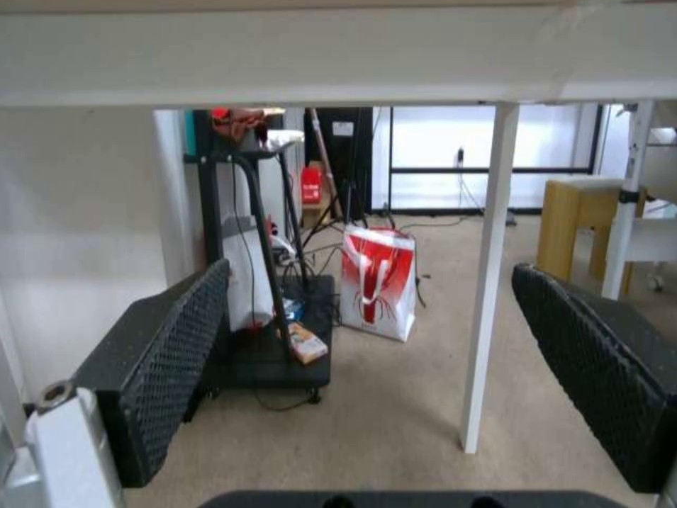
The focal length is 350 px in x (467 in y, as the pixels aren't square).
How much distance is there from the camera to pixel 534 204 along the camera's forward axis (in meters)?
2.97

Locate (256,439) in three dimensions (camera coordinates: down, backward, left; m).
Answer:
(0.387, -0.954, 0.225)

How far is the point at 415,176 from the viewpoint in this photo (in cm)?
293.3

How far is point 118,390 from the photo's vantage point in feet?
0.20

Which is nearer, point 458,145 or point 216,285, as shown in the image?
point 216,285

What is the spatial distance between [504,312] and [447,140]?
1.63 metres

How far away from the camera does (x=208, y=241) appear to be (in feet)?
3.30

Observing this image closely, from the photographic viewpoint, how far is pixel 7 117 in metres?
0.81

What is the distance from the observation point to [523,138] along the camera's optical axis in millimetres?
2854

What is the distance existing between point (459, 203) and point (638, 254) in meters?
1.79

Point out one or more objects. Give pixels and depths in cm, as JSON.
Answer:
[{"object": "table leg", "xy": [486, 277], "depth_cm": 77.0}]

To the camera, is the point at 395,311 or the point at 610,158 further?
the point at 610,158

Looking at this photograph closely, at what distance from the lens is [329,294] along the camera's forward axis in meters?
1.50

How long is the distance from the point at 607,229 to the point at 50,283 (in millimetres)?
2295

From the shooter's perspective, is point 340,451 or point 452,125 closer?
point 340,451

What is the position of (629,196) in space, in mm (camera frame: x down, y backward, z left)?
(-145, -1144, -980)

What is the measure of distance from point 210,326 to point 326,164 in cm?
275.3

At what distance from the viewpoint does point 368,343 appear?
1.34m
